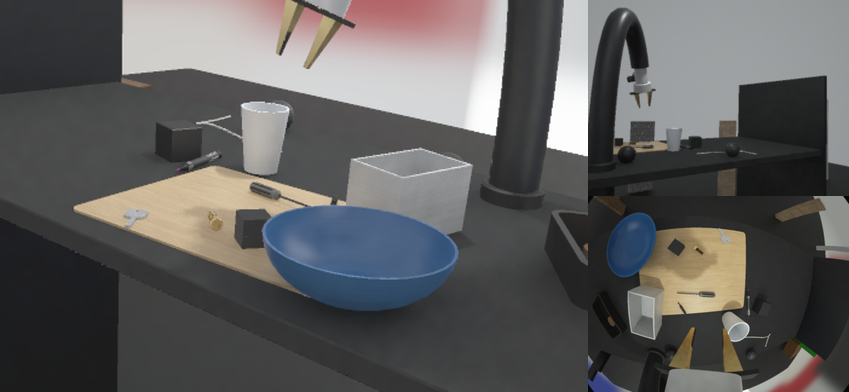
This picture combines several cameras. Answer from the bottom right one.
Prompt: distance camera the cup at (737,329)
Round it. Don't use digits.
Response: thirty-two centimetres

Prompt: Can you see whether the plug at (682,308) or the cube at (676,247) is farther from the camera?
Response: the plug

Prompt: What depth does the camera see the marker at (748,304) at? Round it. Don't use digits.
Response: thirty-five centimetres

Prompt: Out of the bin at (645,311) and the surface at (774,228), which is closer in?
Response: the bin at (645,311)

Prompt: Tell me how far it is between the bin at (645,311) and the cup at (737,329). Round it. Don't use digits.
Response: thirty-two centimetres

Prompt: quick q: the bolt at (698,250) under 10 centimetres from the cam? Reply YES or NO.
Response: NO

Prompt: How far into the scene is the key at (724,237), counting from the camera? Round it. Don't use digits.
Response: twenty-eight centimetres

Prompt: What margin of depth does the surface at (782,244) have over the screwdriver at (702,294)? Round it. Don't use digits.
Response: five centimetres

